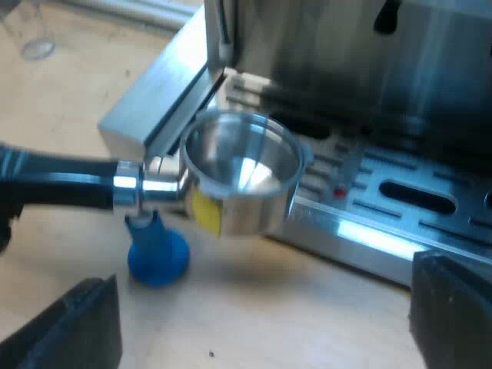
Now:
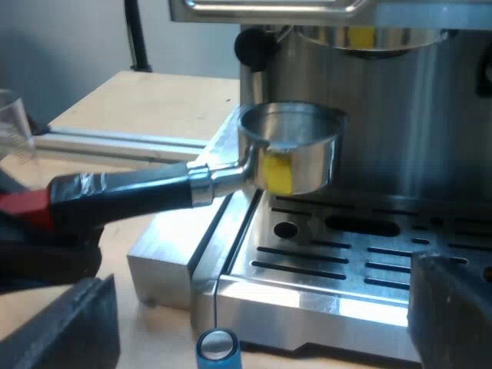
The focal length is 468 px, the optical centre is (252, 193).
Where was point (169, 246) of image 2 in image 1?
[132, 121]
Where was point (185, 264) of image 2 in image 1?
[141, 140]
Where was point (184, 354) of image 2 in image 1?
hidden
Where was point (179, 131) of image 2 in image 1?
out of view
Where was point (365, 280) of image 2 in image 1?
hidden
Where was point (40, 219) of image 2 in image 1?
out of view
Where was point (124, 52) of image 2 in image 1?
out of view
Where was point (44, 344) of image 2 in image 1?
on the gripper
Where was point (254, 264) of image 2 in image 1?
hidden
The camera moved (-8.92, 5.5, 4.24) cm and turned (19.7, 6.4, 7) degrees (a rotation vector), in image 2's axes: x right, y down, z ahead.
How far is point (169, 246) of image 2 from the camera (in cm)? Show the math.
Same point in image 1: (132, 121)
Lens distortion: small
Corrected for the turn = (132, 121) rotated by (-19.7, -6.4, -7) degrees = (74, 303)
Disparity in x = 74 - 169 = -95 px
Pixels from centre = 74 - 252 = -178 px
Depth = (focal length * move right - pixels from centre * move ahead) / disparity = (468 * (-8.92) - (-178) * 4.24) / (-95) = (-4174.56 - (-754.72)) / (-95) = -3419.84 / (-95) = 36.0 cm
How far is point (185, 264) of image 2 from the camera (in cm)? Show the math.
Same point in image 1: (141, 140)
Lens distortion: small
Corrected for the turn = (141, 140) rotated by (-19.7, -6.4, -7) degrees = (84, 322)
Disparity in x = 84 - 185 = -101 px
Pixels from centre = 84 - 252 = -168 px
Depth = (focal length * move right - pixels from centre * move ahead) / disparity = (468 * (-8.92) - (-168) * 4.24) / (-101) = (-4174.56 - (-712.32)) / (-101) = -3462.24 / (-101) = 34.3 cm
